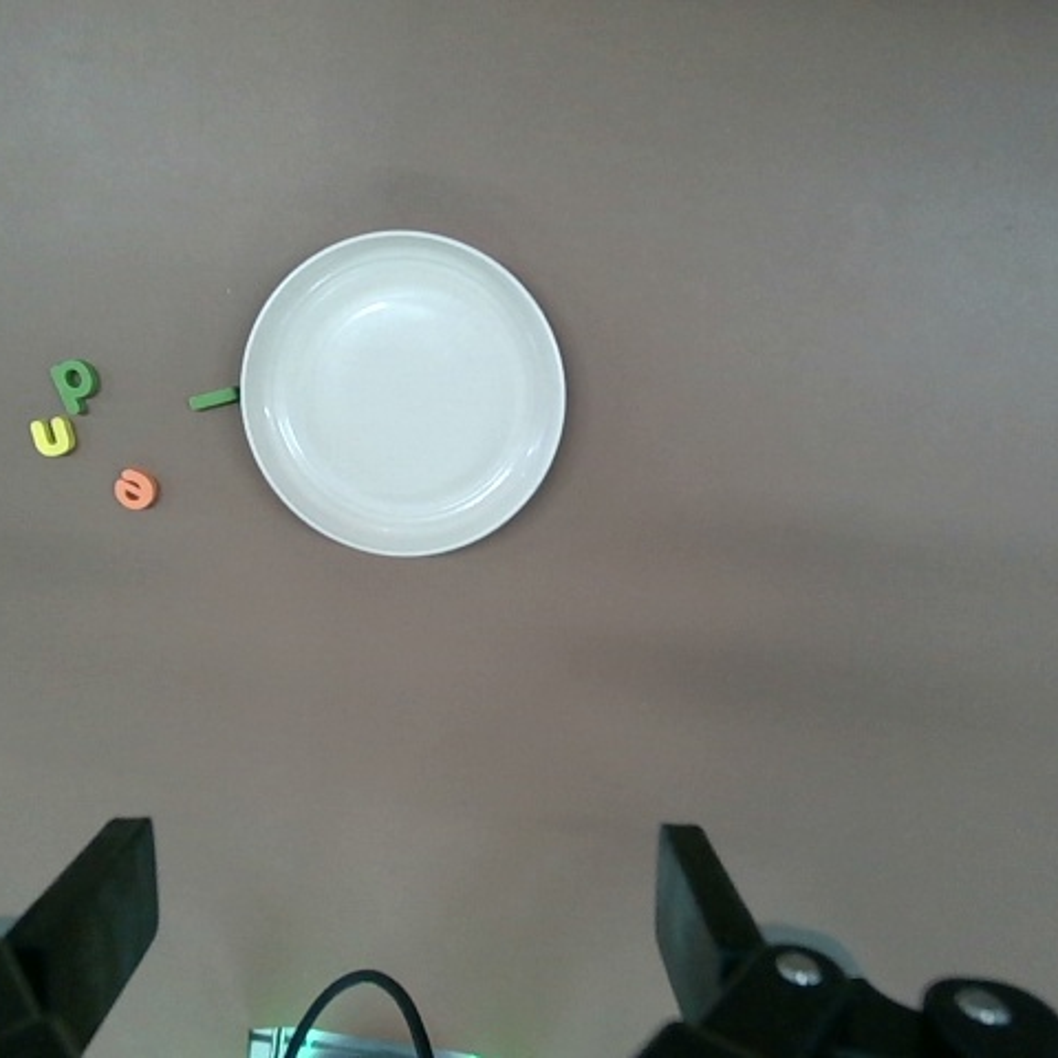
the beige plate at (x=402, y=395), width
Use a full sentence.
To fit around the beige plate at (x=402, y=395), the fingers should spread 19.8 centimetres.

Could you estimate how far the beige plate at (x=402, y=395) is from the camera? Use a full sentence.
The camera is separated from the beige plate at (x=402, y=395) by 54.0 centimetres.

